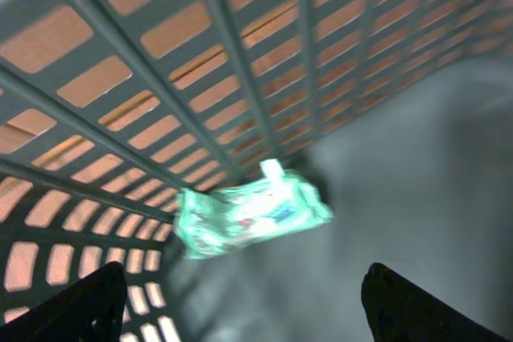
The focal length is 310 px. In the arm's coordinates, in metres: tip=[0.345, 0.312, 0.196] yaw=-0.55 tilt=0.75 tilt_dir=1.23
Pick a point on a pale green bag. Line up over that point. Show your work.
Pale green bag: at (234, 218)
Where the gripper would land: (278, 267)
Offset right in the picture ≈ -0.031 m
Offset up in the picture ≈ 0.037 m
Picture right, in the arm's axes = (cos(yaw), sin(yaw)) = (cos(-0.55), sin(-0.55)) = (0.853, -0.523)
Picture up, in the arm's axes = (-sin(yaw), cos(yaw)) = (0.523, 0.853)
Move = offset right × picture right + offset up × picture up = -0.031 × (0.853, -0.523) + 0.037 × (0.523, 0.853) = (-0.007, 0.048) m
Target = tip + move = (0.345, 0.312) + (-0.007, 0.048) = (0.338, 0.360) m
Distance to move = √((-0.007)² + 0.048²) = 0.049 m
Lined up already (within 0.02 m)? 0.049 ≥ 0.02, so no
